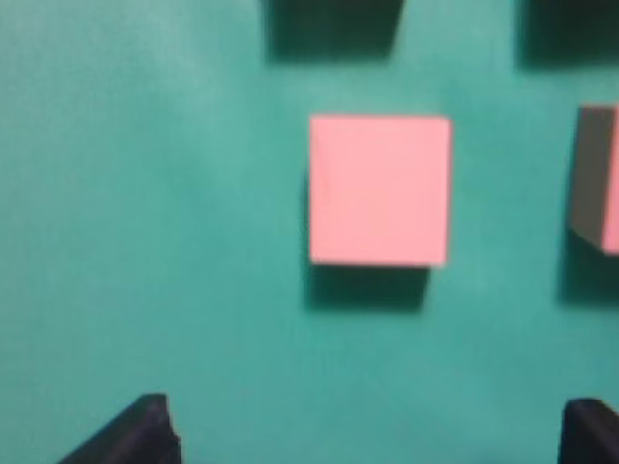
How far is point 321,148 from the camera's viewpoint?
0.485ft

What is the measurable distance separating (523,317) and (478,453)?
0.129 ft

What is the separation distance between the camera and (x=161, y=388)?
19.5cm

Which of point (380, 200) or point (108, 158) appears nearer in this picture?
point (380, 200)

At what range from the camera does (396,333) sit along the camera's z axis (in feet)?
0.606

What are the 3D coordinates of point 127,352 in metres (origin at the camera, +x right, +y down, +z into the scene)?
(-0.047, 0.032, 0.194)

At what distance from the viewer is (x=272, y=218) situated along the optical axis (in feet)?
0.600

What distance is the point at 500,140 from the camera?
17.3 cm

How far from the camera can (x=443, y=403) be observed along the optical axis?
18.7 cm

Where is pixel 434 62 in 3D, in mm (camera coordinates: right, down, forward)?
(30, -41, 171)

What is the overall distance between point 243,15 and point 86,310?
8.5 centimetres

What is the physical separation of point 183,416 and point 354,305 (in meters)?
0.055

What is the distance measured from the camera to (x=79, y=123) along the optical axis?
0.183 m

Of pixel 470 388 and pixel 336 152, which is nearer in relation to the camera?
pixel 336 152

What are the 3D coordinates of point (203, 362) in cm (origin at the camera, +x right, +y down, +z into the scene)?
(-2.8, 3.4, 19.2)

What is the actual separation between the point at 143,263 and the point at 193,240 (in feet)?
0.047

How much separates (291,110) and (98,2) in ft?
0.171

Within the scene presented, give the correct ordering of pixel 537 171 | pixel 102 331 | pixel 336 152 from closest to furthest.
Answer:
pixel 336 152, pixel 537 171, pixel 102 331

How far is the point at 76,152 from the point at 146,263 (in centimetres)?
3.2

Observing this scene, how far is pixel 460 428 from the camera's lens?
188mm

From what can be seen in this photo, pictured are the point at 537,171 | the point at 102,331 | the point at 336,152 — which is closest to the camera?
the point at 336,152

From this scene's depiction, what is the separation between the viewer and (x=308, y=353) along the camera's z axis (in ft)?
0.618
